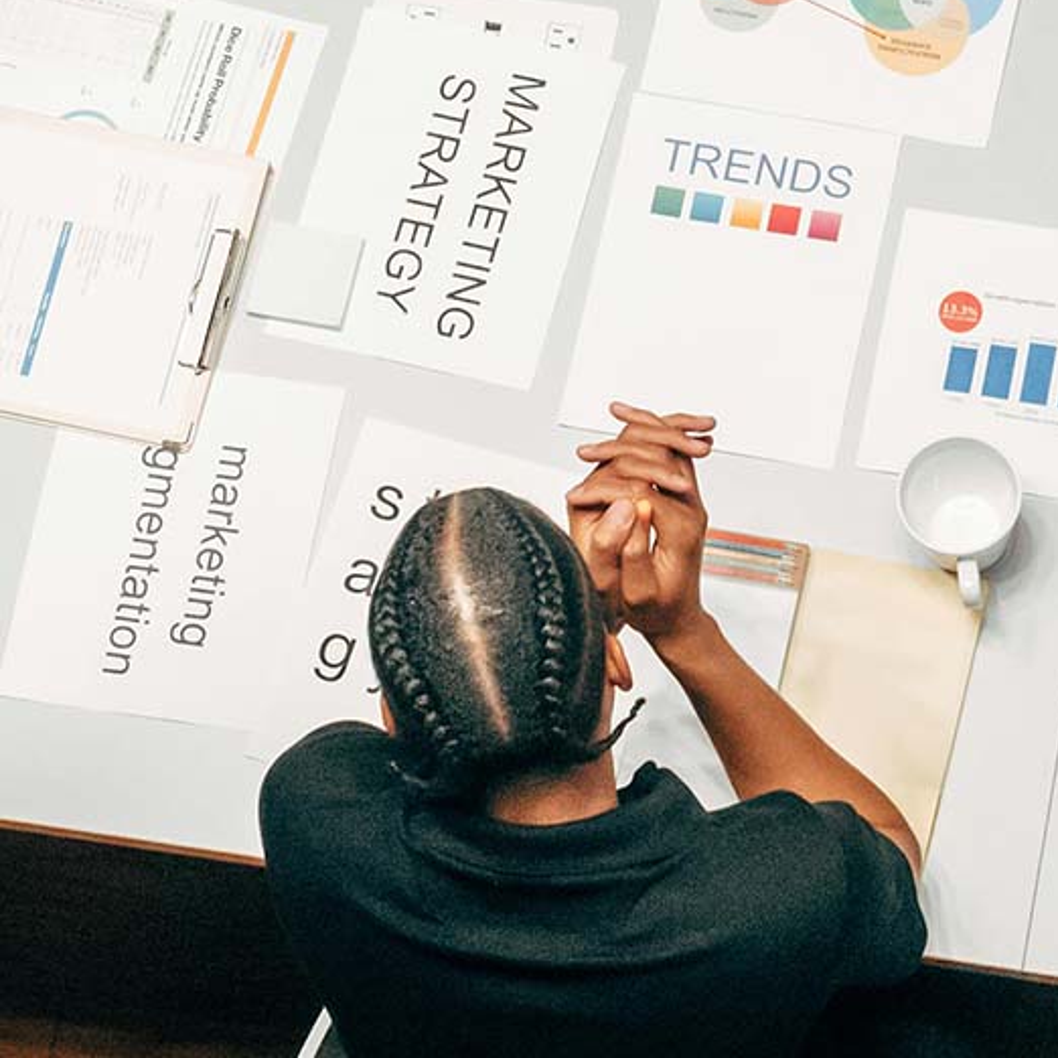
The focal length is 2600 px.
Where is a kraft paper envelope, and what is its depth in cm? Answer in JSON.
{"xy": [884, 671], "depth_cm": 189.2}
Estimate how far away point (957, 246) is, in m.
2.00
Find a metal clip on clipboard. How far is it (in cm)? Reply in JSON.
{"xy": [211, 300], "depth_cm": 203.4}
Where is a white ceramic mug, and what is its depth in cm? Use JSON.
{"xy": [961, 507], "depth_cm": 192.4}
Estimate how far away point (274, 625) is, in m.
1.94
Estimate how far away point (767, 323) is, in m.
2.00
